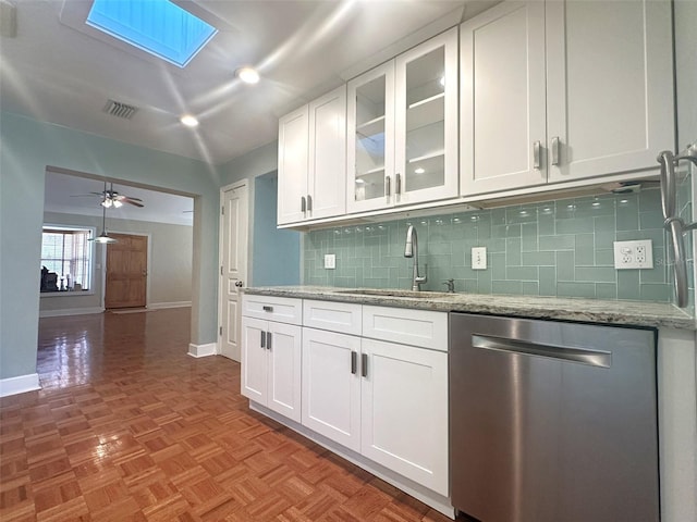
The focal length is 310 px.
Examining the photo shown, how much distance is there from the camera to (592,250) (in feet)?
4.56

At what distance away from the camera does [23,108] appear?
2.53 meters

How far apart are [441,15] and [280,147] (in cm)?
146

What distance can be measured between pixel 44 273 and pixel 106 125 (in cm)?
673

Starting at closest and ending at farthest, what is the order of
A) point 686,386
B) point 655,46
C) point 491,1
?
point 686,386
point 655,46
point 491,1

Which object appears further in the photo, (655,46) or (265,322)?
(265,322)

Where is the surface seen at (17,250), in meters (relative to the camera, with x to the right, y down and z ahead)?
(-2.86, -0.09, 2.64)

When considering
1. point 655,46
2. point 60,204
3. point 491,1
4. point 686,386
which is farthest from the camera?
point 60,204

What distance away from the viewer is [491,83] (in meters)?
1.44

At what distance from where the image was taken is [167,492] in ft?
4.62

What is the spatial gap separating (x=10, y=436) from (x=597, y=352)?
10.2 ft

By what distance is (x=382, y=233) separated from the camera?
2.18 metres

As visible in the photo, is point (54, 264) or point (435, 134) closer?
point (435, 134)

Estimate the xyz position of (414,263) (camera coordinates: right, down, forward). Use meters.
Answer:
(0.41, 0.02, 1.91)

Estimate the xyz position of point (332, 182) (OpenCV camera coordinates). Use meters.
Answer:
(-0.11, -0.55, 2.12)

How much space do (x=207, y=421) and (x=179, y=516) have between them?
0.86 metres

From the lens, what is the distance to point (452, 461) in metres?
1.20

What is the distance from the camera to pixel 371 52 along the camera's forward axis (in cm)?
183

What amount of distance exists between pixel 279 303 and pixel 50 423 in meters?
1.76

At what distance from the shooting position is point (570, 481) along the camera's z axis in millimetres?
963

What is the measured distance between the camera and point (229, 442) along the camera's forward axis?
1836 millimetres

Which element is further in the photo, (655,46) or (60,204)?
(60,204)

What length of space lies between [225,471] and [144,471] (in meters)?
0.41
